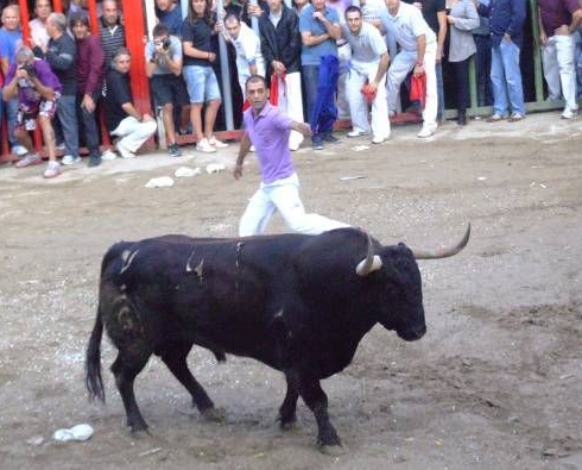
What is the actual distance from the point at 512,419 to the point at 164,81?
932cm

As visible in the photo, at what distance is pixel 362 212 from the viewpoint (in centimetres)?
1207

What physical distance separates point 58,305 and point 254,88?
7.33 ft

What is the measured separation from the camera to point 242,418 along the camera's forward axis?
746 centimetres

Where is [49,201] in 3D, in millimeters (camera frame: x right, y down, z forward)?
(-2539, -349, 13716)

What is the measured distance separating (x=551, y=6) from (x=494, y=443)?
998 centimetres

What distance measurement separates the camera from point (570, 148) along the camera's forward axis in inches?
566

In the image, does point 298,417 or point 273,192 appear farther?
point 273,192

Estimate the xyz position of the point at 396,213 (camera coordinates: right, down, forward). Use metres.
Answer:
(0.96, -0.20, 11.93)

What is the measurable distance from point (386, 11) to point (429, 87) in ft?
3.46

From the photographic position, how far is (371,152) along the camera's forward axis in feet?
49.4

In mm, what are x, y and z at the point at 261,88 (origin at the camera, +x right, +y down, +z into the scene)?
(-207, -1039, 9299)

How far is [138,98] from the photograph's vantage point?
1603 centimetres

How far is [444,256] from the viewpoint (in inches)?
279

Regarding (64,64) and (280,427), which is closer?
(280,427)

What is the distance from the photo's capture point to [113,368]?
24.4 ft

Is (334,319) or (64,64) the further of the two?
(64,64)

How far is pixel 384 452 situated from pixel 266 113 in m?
3.37

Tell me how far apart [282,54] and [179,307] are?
29.0ft

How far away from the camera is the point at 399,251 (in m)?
6.78

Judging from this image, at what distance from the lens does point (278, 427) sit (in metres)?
7.26

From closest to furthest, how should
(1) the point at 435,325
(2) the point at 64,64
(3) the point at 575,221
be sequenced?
(1) the point at 435,325 < (3) the point at 575,221 < (2) the point at 64,64

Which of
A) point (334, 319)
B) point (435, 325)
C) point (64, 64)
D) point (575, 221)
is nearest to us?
point (334, 319)
